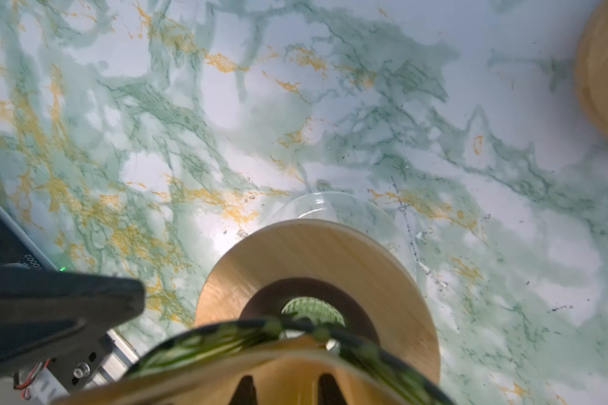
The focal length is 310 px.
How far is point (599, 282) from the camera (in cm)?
20.5
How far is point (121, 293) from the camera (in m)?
0.08
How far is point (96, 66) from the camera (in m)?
0.27
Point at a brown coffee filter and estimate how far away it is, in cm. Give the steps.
Location: (298, 258)
Opposite edges: (217, 262), (430, 313)
Apparent size = √((430 - 217)² + (313 - 262)²) = 219 px
Real size ≈ 8.3 cm
Distance = focal length · real size / apparent size = 310 · 8.3 / 219 = 11.7 cm
